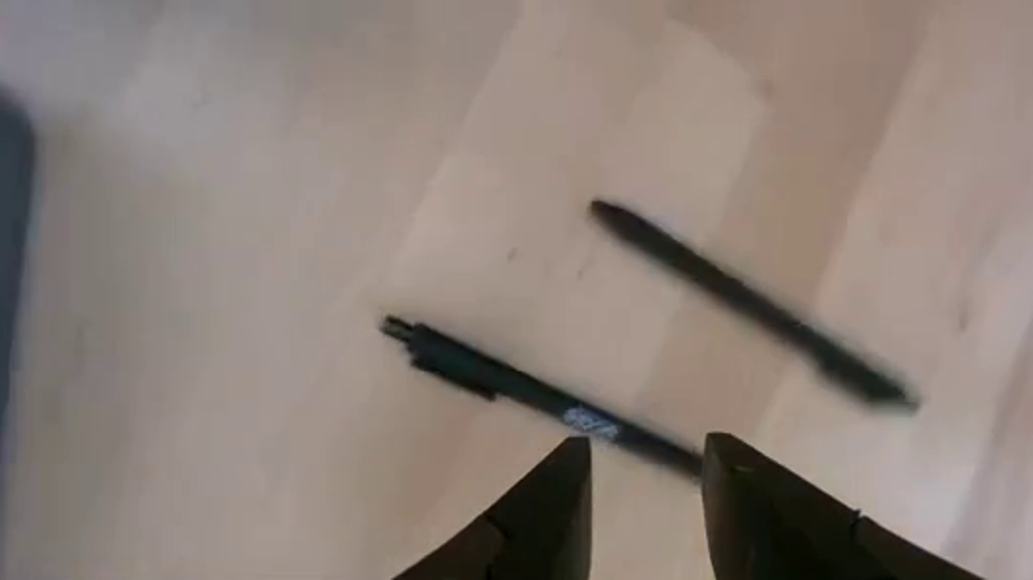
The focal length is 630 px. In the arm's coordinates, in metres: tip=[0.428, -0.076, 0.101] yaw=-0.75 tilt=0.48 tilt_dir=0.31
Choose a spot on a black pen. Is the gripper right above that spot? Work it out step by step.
Black pen: pixel (442, 356)
Where the gripper would land: (528, 430)
Gap right in the picture ≈ -0.030 m
Gap up in the picture ≈ 0.024 m
Picture right, in the arm's axes = (cos(yaw), sin(yaw)) = (cos(-0.75), sin(-0.75)) = (0.732, -0.682)
Picture up, in the arm's axes = (-sin(yaw), cos(yaw)) = (0.682, 0.732)
Move = gap right × picture right + gap up × picture up = -0.030 × (0.732, -0.682) + 0.024 × (0.682, 0.732) = (-0.006, 0.038) m
Target = tip + move = (0.428, -0.076) + (-0.006, 0.038) = (0.422, -0.038) m
Distance to move = √((-0.006)² + 0.038²) = 0.038 m
Lined up (within 0.02 m)? 0.038 ≥ 0.02, so no
